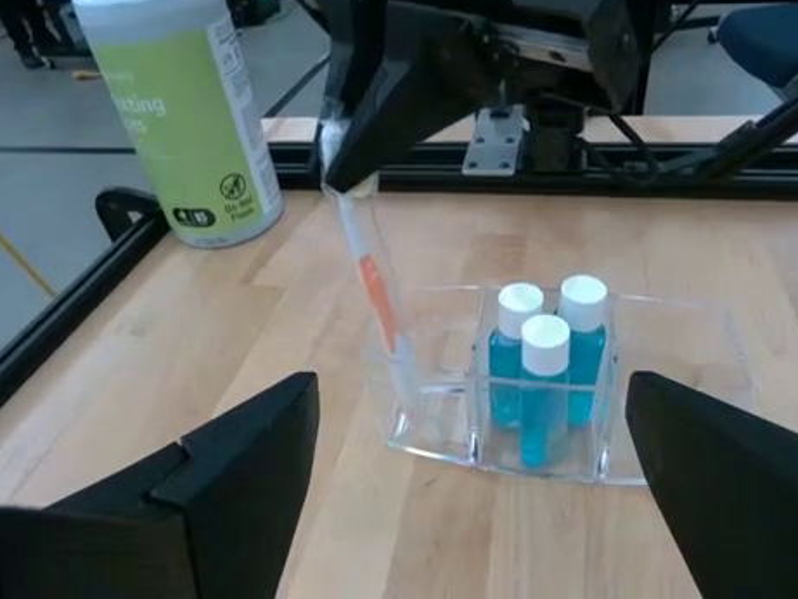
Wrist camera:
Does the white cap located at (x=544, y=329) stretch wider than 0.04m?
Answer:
No
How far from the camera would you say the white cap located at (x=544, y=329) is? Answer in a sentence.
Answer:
Along the camera's viewing axis, the white cap located at (x=544, y=329) is 257mm out.
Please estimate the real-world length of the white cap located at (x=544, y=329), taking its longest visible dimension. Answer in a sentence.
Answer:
Along its longest axis, the white cap located at (x=544, y=329) measures 28mm.
